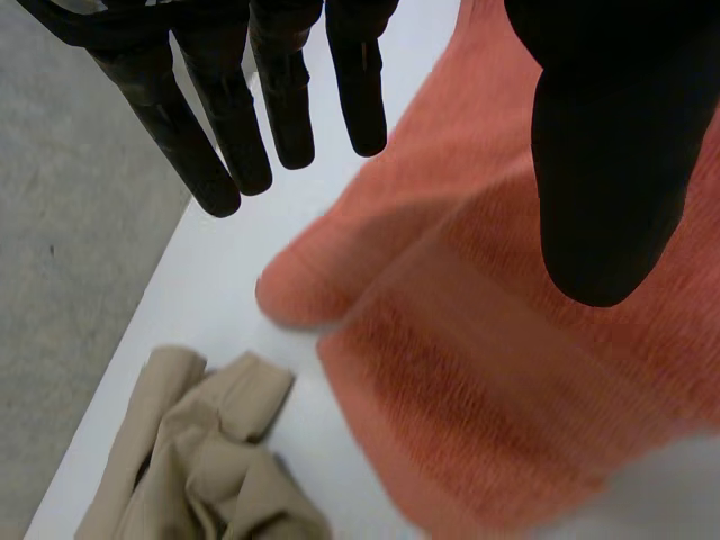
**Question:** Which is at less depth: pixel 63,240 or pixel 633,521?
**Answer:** Closer: pixel 633,521

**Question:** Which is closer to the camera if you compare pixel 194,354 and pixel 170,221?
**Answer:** That would be pixel 194,354.

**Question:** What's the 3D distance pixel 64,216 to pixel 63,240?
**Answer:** About 25 millimetres.

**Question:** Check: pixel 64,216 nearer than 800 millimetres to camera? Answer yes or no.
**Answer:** Yes.

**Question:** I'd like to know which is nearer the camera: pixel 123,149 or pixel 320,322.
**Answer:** Pixel 320,322 is in front.

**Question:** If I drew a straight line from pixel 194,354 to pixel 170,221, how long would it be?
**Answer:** It's about 316 millimetres.

